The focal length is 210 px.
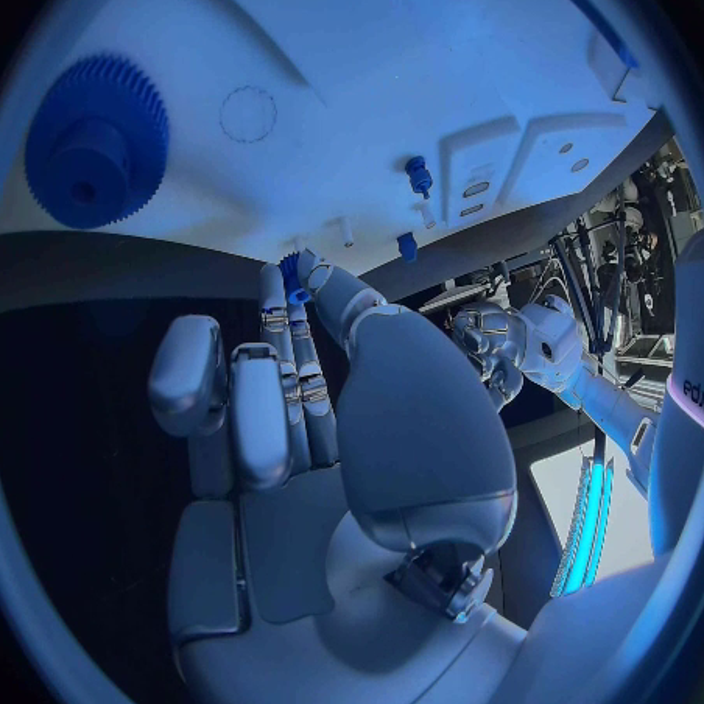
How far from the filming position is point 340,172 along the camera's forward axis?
0.346 feet

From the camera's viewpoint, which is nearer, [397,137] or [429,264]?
[397,137]

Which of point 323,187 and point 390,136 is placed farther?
point 323,187

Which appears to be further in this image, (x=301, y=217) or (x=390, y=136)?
(x=301, y=217)

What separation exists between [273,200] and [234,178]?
1.18 inches

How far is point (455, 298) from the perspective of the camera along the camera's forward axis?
1.513 m

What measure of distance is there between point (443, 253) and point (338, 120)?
299 millimetres

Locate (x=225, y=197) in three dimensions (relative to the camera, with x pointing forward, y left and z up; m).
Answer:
(0.089, 0.069, 0.067)

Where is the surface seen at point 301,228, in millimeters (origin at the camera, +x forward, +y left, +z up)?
(147, 39, 76)

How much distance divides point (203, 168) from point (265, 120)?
1.37 inches

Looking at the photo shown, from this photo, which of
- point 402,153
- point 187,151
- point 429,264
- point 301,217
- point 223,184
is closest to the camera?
point 187,151

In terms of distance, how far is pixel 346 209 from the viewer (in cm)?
14.3

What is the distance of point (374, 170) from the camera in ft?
0.365

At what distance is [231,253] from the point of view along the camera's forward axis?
0.139 meters

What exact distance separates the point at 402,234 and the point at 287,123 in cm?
16.9

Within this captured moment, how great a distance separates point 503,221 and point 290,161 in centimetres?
30.5

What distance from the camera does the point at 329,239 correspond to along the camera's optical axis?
177 millimetres

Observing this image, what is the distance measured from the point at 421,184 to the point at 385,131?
0.038m

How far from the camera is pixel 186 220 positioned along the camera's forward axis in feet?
0.288

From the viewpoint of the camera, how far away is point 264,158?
3.09 inches

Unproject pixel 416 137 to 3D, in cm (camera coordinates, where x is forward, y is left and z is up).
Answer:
(9.1, -3.7, 9.6)

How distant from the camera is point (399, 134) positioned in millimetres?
88

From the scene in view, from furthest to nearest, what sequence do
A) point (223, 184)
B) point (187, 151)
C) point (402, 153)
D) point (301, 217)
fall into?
point (301, 217) > point (402, 153) > point (223, 184) > point (187, 151)
